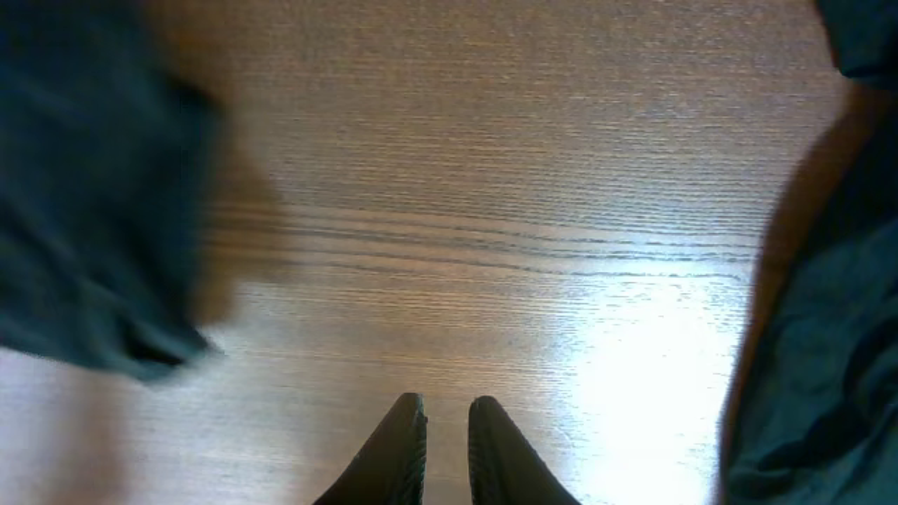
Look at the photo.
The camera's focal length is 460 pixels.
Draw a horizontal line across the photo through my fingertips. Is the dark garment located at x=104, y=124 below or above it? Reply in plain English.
In the photo, the dark garment located at x=104, y=124 is above the fingertips.
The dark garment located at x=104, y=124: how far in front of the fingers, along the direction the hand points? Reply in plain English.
169mm from the fingertips.
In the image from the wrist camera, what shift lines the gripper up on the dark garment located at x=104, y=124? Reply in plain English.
Adjust 179mm to the left and 34mm up.
